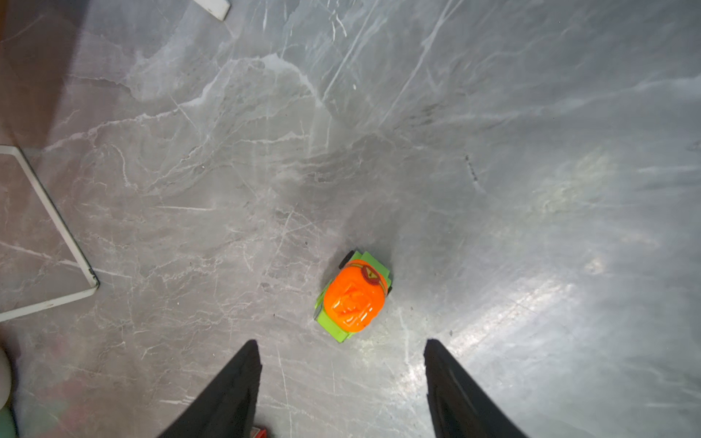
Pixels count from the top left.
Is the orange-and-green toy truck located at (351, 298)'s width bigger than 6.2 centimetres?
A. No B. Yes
A. No
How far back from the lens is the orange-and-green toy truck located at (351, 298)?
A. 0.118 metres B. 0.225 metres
A. 0.118 metres
